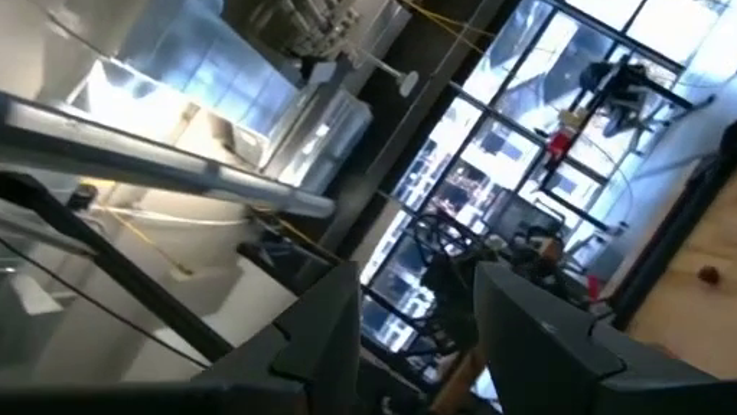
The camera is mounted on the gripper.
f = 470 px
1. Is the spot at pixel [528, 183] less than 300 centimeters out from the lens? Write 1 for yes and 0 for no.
0
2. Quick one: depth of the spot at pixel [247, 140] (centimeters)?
318.0 centimeters
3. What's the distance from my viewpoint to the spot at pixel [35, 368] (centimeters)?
287.7 centimeters
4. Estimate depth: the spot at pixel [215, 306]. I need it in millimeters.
3887 millimeters
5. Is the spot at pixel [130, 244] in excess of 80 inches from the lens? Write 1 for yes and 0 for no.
1
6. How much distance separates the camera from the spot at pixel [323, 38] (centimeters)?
306.5 centimeters
